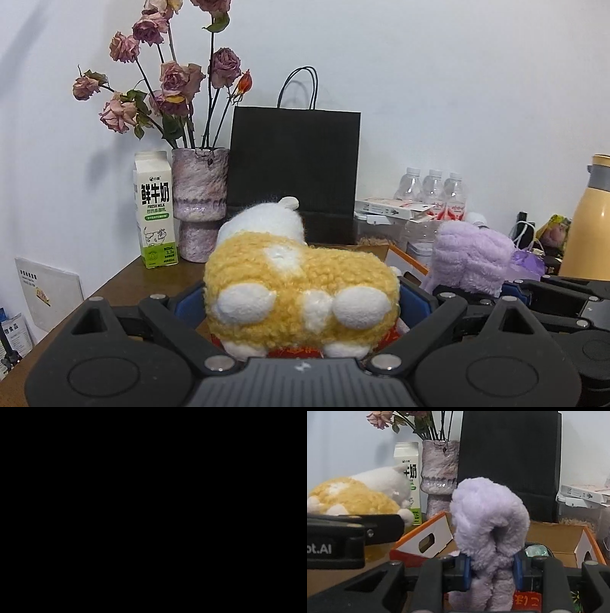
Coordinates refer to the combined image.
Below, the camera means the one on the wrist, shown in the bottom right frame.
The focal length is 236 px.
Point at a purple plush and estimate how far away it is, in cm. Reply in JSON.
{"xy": [488, 516], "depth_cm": 10.4}
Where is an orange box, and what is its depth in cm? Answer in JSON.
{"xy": [584, 542], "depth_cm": 45.3}
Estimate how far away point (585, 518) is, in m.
0.510
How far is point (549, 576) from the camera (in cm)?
8.2
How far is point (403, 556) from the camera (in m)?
0.324
